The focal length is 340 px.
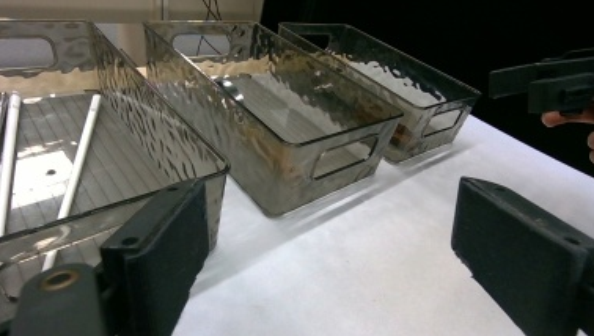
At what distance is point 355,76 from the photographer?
40.6cm

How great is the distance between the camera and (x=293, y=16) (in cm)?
143.5

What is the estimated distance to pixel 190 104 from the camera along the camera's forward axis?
0.339 meters

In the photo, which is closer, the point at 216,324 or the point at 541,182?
the point at 216,324

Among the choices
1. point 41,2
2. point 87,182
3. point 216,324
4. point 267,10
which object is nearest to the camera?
point 216,324

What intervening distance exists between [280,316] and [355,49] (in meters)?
0.487

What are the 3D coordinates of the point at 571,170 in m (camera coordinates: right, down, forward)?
(0.411, 0.003, 0.497)

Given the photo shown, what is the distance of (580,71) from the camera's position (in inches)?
11.25

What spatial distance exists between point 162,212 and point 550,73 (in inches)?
13.73

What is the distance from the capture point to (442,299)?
258mm

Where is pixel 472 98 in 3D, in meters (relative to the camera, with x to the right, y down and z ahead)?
(0.224, -0.089, 0.430)

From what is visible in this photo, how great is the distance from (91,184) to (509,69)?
1.214ft

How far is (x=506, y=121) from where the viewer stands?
869 mm

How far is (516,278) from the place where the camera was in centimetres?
7.7

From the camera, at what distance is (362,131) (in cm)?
29.1

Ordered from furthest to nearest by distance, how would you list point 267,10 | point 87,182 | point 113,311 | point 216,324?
point 267,10, point 87,182, point 216,324, point 113,311

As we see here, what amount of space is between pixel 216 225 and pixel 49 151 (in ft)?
0.564

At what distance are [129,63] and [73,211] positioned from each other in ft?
0.414

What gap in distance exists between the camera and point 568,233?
0.226 ft

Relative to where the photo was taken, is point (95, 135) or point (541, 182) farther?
point (541, 182)

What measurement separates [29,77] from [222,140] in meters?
0.206

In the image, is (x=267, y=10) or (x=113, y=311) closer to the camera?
(x=113, y=311)

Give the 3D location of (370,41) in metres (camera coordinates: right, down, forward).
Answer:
(0.121, -0.208, 0.561)
